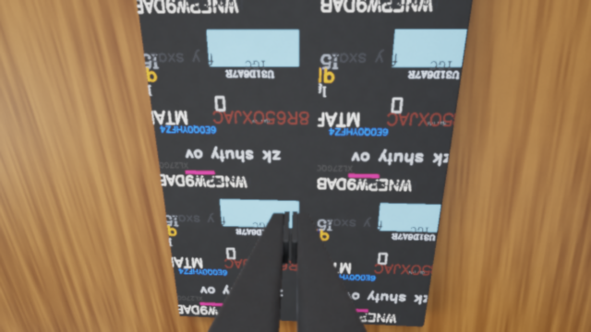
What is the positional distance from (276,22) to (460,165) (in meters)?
0.108

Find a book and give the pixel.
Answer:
[306, 138]

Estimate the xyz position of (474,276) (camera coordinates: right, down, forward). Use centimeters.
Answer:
(9.6, 5.9, 19.3)

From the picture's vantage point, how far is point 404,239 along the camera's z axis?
0.581 ft

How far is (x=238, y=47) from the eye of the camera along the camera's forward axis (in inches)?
5.96

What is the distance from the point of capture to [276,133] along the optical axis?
16.3 cm

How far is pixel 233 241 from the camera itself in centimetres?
18.3

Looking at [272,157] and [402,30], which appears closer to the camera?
[402,30]

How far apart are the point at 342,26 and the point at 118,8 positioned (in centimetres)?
9.9

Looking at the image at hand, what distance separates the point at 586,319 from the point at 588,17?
0.522 ft

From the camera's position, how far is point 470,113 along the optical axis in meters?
0.165

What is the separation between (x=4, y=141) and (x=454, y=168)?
0.226 meters

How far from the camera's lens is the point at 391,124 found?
0.159 m

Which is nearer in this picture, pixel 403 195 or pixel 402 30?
pixel 402 30

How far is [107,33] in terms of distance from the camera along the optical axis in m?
0.163

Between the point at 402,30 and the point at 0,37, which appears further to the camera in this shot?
the point at 0,37

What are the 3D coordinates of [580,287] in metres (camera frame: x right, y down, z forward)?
(0.152, 0.065, 0.192)

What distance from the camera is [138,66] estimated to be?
16.7cm
